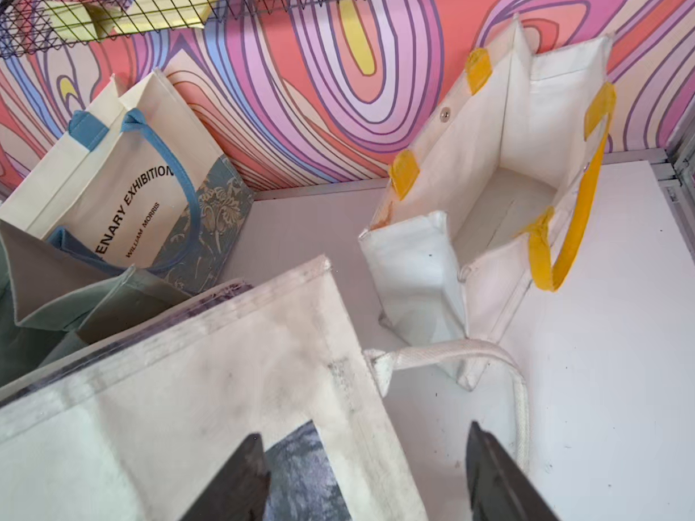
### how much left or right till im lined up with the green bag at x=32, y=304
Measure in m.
left 0.270

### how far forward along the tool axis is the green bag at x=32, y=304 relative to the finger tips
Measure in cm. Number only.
18.2

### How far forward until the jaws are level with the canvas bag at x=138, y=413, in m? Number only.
0.061

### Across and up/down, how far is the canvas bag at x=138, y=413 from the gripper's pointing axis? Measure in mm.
left 110, down 60

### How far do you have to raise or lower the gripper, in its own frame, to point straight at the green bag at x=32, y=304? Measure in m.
down 0.091

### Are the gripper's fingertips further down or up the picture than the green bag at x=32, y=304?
down

